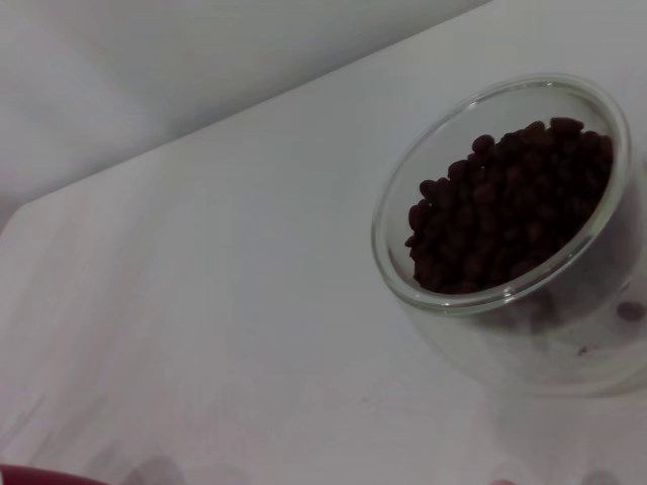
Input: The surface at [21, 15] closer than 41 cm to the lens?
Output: no
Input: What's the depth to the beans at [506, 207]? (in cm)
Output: roughly 20.7 cm
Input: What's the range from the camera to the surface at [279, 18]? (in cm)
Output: roughly 46.6 cm
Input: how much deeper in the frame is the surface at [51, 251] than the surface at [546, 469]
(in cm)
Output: roughly 46.2 cm
